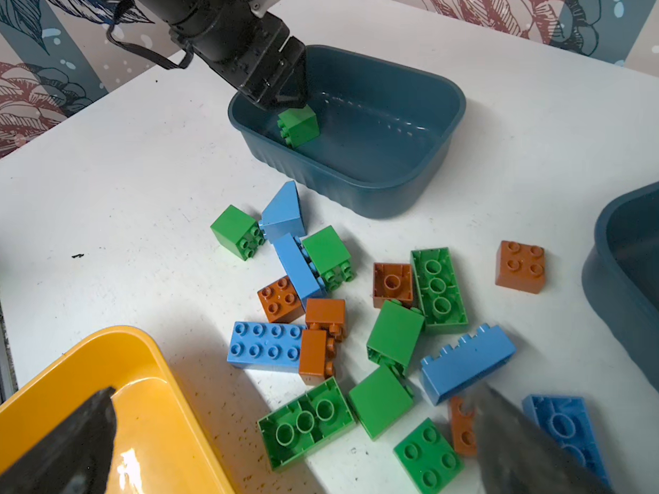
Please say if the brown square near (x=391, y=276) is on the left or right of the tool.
right
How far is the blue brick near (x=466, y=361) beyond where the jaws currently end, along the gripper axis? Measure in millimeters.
113
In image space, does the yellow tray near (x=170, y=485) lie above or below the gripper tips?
Below
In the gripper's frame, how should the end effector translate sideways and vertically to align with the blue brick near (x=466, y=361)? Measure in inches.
right: 4.7, down: 4.6
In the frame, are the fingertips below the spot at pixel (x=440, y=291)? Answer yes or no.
Yes
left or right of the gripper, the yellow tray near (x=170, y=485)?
left
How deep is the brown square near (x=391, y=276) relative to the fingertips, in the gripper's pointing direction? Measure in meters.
0.186
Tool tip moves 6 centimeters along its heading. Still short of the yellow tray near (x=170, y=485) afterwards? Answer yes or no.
Yes
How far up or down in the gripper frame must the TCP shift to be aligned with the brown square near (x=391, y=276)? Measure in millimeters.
down: 107
